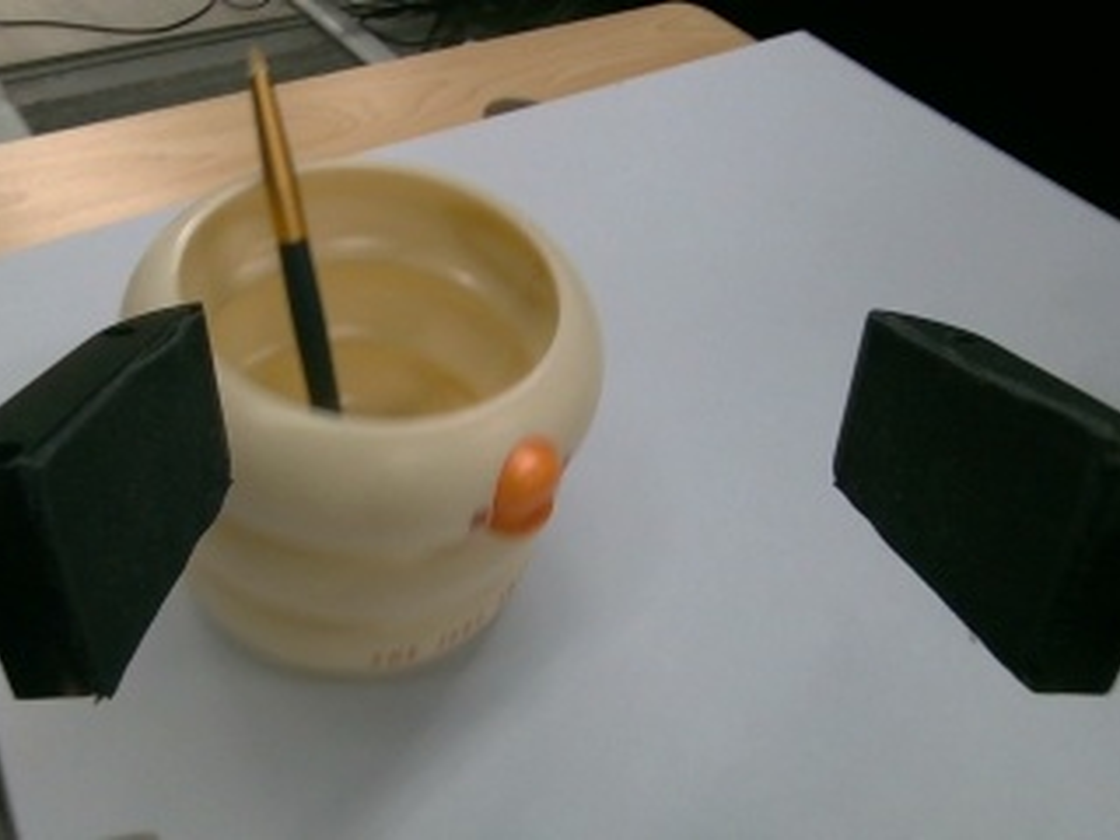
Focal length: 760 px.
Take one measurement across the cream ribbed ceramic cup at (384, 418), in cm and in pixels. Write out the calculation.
Actual size ≈ 12.1 cm
Edge pixels: (325, 170), (440, 654)
Size in the image = √((440 - 325)² + (654 - 170)²) = 497 px
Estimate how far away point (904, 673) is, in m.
0.234
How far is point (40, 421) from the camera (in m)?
0.068
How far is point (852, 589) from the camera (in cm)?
25.0
